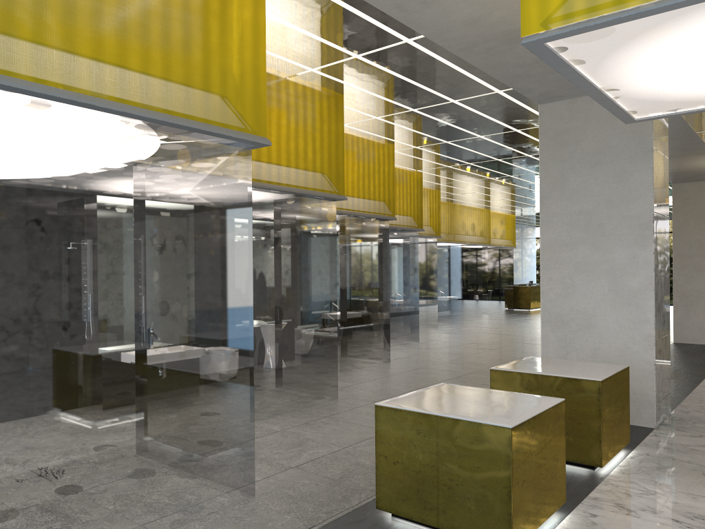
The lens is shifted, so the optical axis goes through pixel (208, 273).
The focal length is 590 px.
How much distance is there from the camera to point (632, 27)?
4.09 m

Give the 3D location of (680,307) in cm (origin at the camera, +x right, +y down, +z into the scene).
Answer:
(1582, 115, 1975)

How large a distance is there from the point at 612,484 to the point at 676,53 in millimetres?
4775

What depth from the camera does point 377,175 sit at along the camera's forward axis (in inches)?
603

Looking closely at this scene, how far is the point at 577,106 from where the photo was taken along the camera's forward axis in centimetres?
985

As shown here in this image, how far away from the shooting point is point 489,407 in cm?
564

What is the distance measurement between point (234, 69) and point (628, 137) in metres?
7.19

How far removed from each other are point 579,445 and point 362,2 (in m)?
6.13

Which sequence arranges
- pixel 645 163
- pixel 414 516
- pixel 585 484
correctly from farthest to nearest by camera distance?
pixel 645 163 > pixel 585 484 > pixel 414 516

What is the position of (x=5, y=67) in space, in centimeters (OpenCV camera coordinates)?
(-152, -153, 437)

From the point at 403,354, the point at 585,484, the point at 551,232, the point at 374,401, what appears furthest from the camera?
the point at 403,354

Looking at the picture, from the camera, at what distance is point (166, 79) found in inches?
215

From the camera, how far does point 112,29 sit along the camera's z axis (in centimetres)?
504

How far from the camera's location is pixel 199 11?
5.76 metres

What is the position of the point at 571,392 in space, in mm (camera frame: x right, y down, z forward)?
(4457, 1467, 7256)

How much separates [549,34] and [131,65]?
3264 millimetres

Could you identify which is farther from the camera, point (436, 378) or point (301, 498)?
point (436, 378)

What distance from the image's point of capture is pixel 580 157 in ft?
32.3

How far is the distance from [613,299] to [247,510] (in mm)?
7346

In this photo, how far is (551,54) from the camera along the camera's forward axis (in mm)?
4513

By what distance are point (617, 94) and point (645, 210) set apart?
4676 mm

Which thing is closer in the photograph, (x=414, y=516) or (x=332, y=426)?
(x=414, y=516)

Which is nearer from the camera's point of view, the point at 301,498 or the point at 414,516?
the point at 414,516
